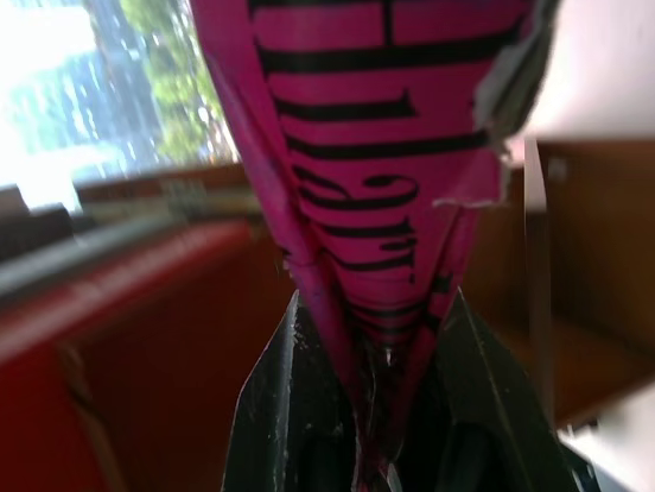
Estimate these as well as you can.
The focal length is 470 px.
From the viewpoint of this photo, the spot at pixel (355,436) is 6 centimetres away.
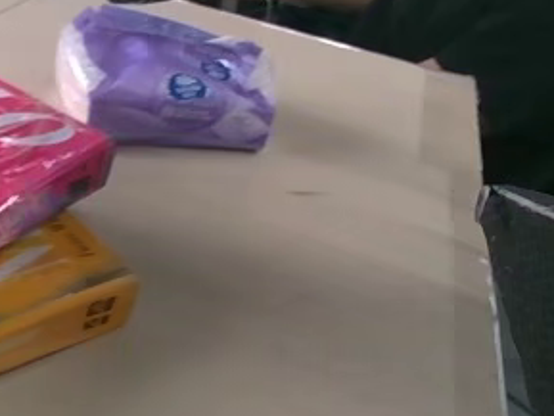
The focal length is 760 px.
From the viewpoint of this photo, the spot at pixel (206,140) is 44 centimetres away.
